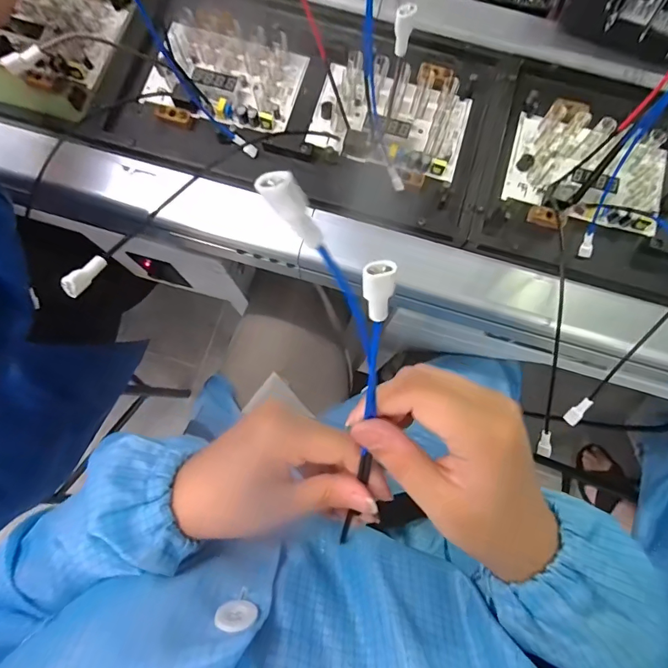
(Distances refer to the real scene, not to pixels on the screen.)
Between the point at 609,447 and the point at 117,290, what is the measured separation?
1093 mm

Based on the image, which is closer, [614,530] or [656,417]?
[614,530]

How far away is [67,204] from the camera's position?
1.355 ft

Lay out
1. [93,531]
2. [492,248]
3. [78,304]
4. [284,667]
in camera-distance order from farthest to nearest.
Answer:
[78,304]
[492,248]
[93,531]
[284,667]

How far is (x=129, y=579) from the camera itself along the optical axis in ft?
0.75

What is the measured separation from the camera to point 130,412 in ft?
3.05

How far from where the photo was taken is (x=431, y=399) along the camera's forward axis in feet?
0.60

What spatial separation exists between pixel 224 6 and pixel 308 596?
48.8 cm

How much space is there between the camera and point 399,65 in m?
0.37

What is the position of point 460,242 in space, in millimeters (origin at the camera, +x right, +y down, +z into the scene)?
(110, -80, 363)

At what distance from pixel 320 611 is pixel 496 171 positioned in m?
0.36

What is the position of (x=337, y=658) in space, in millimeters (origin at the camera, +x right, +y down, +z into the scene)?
(2, 154, 197)

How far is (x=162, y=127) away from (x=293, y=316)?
26.8cm

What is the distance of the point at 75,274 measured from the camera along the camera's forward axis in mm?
188

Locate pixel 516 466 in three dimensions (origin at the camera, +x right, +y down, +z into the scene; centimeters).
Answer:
(7.8, 5.7, 17.8)

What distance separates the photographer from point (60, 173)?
1.256ft

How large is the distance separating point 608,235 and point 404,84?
0.23m

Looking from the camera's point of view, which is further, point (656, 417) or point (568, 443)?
point (568, 443)

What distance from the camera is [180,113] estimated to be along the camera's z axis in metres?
0.37

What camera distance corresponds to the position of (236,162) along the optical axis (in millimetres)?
372

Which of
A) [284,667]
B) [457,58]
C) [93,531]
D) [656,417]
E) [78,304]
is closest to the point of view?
[284,667]

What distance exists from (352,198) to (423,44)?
0.17m

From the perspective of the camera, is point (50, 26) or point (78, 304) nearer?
point (50, 26)
